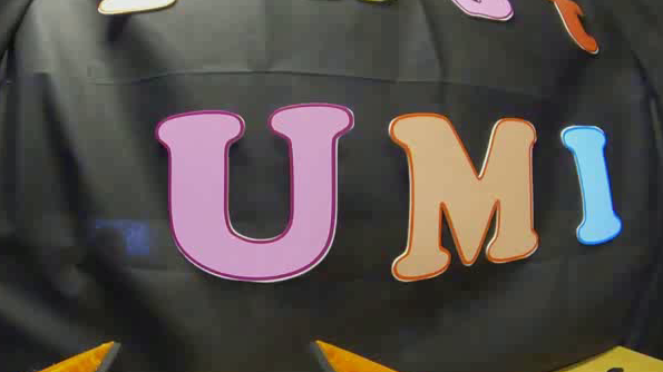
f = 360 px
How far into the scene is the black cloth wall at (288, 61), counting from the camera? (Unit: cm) roughly 65.3 centimetres
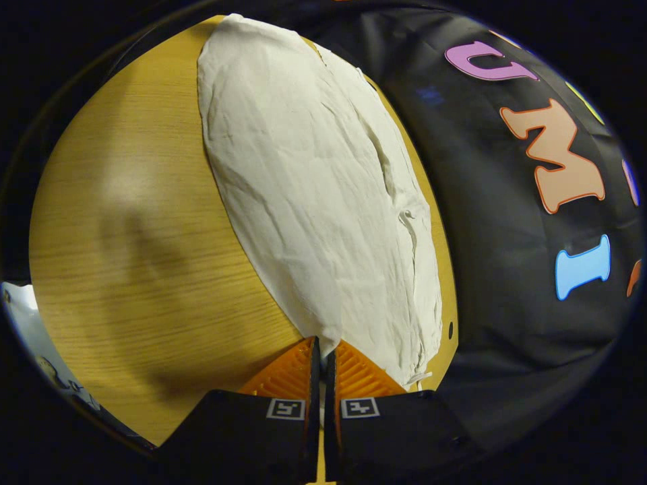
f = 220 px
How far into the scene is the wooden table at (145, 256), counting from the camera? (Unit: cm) roughly 7.5 centimetres
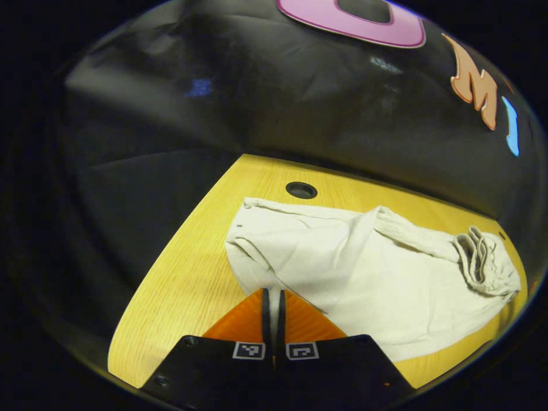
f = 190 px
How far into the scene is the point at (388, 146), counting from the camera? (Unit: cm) roughly 32.7 centimetres
